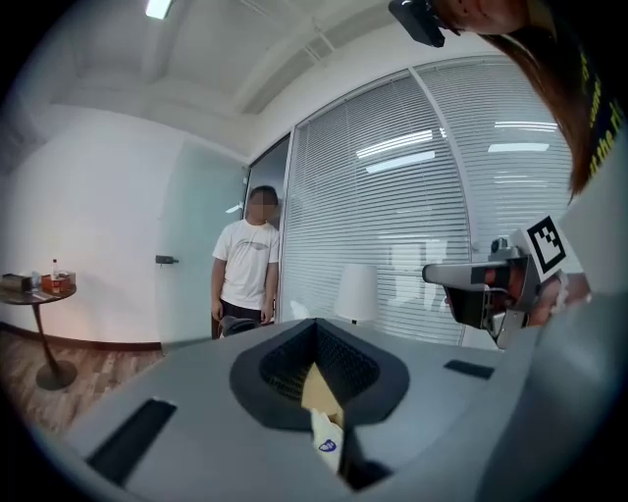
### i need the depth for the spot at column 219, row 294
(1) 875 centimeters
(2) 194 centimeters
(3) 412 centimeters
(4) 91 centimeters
4

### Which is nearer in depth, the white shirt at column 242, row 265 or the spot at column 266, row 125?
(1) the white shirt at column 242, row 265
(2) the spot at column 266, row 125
1

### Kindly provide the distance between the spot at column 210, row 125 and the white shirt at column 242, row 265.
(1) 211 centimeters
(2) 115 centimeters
1

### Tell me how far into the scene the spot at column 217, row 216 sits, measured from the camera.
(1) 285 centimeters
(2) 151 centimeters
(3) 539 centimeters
2

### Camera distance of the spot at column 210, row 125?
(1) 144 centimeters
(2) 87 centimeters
1

